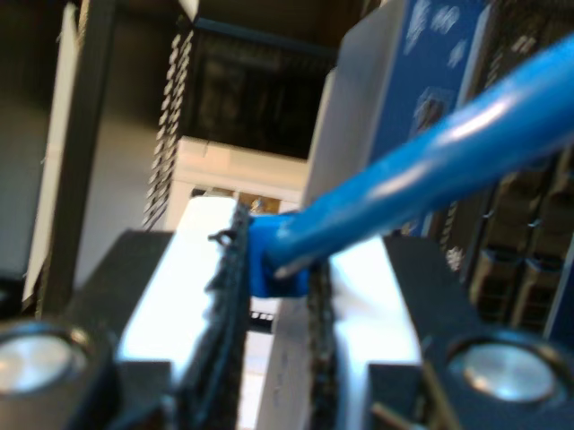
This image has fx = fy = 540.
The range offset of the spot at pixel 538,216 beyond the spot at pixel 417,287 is 24 centimetres.
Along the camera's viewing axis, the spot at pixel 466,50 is 30 centimetres out.
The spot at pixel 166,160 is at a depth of 59 centimetres.
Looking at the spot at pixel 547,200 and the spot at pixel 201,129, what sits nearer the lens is the spot at pixel 547,200.
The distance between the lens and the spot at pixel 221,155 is 252 centimetres.
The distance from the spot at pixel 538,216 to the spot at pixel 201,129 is 227 centimetres.
